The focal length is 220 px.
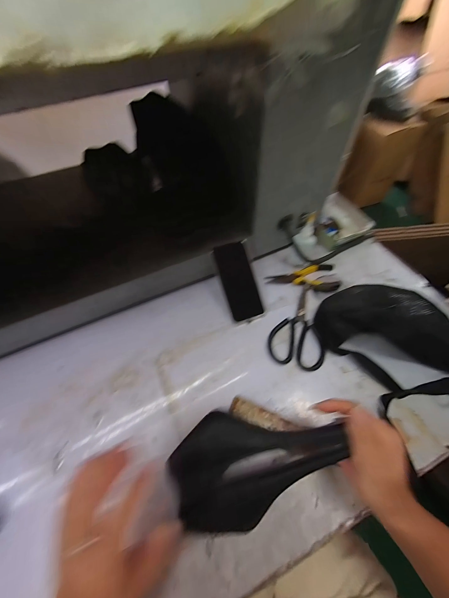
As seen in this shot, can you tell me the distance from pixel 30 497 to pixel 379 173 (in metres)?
2.325

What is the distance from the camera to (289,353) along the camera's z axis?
1.382 feet

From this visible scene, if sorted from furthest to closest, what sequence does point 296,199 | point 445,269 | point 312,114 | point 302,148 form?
1. point 445,269
2. point 296,199
3. point 302,148
4. point 312,114

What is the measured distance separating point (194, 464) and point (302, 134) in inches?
19.88

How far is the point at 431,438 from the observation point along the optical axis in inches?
13.61

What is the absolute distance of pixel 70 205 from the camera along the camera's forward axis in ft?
1.577

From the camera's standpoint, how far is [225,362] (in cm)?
42.2

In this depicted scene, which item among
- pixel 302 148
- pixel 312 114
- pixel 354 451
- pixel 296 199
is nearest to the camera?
pixel 354 451

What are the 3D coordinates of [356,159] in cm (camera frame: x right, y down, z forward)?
(97.7, -103.5, 166.9)

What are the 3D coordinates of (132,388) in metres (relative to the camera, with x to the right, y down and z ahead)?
(-0.165, 0.161, 0.402)

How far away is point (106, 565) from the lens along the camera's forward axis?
0.588ft

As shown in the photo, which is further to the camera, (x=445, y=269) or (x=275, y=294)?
(x=445, y=269)

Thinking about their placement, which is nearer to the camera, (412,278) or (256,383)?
(256,383)

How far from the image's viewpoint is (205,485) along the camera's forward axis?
0.918ft

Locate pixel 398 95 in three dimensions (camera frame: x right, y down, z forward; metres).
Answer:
(1.125, -1.316, 1.452)

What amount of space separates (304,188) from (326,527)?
0.538m

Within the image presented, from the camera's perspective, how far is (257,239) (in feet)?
1.546

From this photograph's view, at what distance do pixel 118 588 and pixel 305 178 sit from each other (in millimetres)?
576

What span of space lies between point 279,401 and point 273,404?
1.2 cm

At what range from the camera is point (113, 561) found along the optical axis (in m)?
0.181

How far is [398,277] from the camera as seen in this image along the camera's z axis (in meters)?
0.503

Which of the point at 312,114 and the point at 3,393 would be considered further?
the point at 3,393

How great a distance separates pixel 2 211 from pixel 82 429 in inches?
21.49
